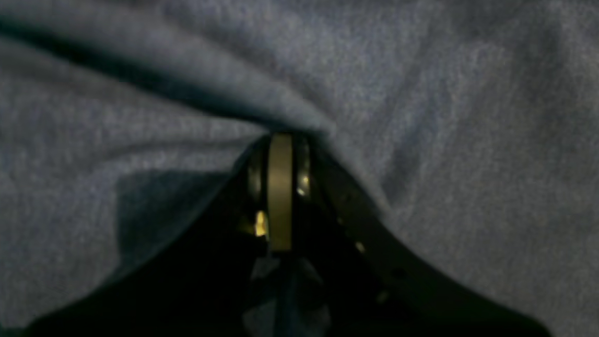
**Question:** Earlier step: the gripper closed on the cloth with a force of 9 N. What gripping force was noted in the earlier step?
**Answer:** 9 N

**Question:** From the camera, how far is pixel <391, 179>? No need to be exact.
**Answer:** Roughly 5 inches from the viewpoint.

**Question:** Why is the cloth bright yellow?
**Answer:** The cloth isn't bright yellow; it's a dark grey-blue.

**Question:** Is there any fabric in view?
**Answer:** Yes, there is.

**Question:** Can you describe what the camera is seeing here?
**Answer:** This is a close, dim view of dark grey-blue cloth with folds running across it. Dark gripper parts reach in from the bottom and meet the cloth near the middle, with a narrow brownish strip and a small yellowish glint between them.

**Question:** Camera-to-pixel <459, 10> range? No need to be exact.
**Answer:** Pixel <459, 10> sits about 5 inches away.

